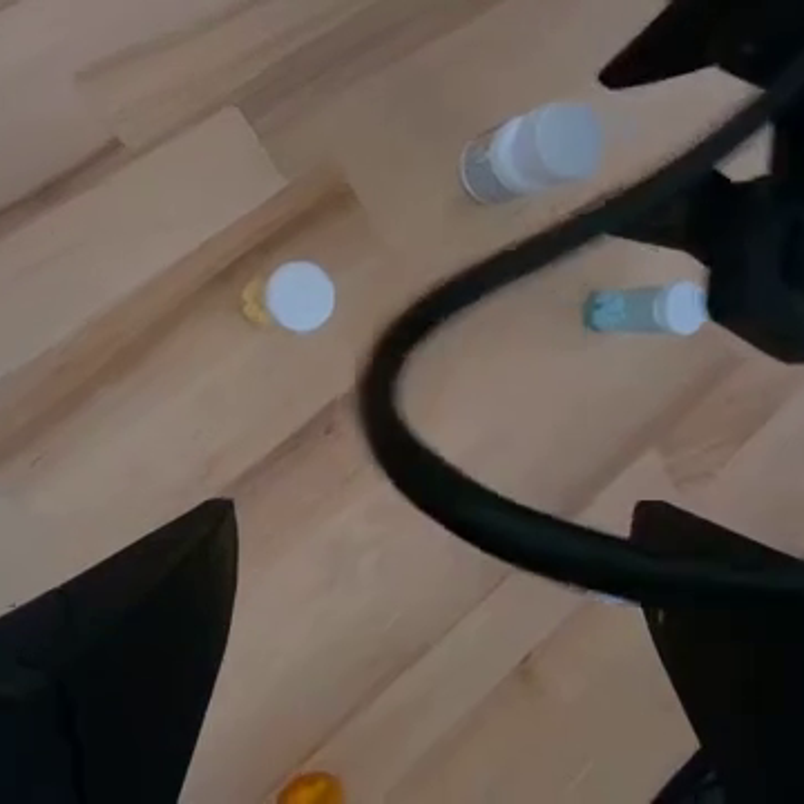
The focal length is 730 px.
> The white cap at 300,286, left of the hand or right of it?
left
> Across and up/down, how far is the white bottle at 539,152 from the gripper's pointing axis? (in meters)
0.056 to the right / 0.053 up
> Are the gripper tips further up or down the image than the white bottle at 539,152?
down
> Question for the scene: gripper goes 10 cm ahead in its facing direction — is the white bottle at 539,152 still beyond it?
yes
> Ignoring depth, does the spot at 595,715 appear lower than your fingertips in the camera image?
yes
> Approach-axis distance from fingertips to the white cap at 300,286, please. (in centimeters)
17.1
